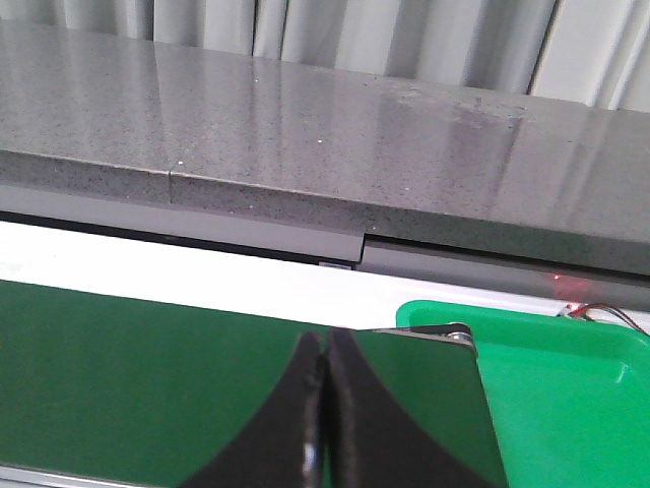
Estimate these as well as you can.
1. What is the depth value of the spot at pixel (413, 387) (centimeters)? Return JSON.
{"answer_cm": 35.1}
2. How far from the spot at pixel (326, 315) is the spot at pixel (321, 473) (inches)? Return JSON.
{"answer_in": 17.9}
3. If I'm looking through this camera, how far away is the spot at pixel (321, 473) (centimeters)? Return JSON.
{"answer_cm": 6.4}
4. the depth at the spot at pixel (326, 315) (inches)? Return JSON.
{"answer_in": 20.3}
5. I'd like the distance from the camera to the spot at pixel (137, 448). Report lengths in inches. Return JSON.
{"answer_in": 11.3}
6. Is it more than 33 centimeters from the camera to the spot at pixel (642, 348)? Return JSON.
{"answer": true}
